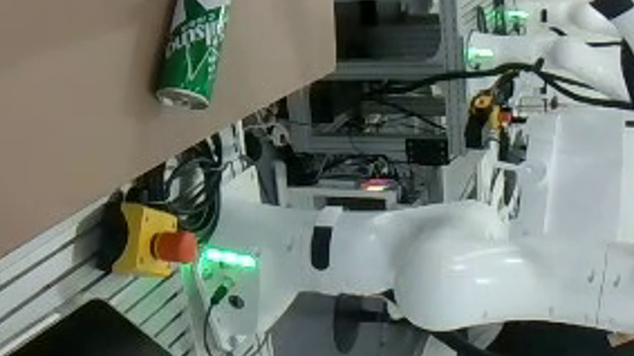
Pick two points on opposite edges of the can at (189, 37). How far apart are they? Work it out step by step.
True size ≈ 5.8 cm
Edge pixels: (164, 32), (223, 44)
Size in the image = √((223 - 164)² + (44 - 32)²) = 60 px
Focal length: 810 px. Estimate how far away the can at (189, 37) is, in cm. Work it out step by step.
Distance = focal length · true size / size in the image = 810 · 5.8 / 60 = 78.3 cm
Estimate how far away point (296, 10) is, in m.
1.01
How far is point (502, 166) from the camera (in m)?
2.95
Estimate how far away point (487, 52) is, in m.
2.65
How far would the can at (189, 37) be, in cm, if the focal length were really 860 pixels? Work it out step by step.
Distance = focal length · true size / size in the image = 860 · 5.8 / 60 = 83.1 cm
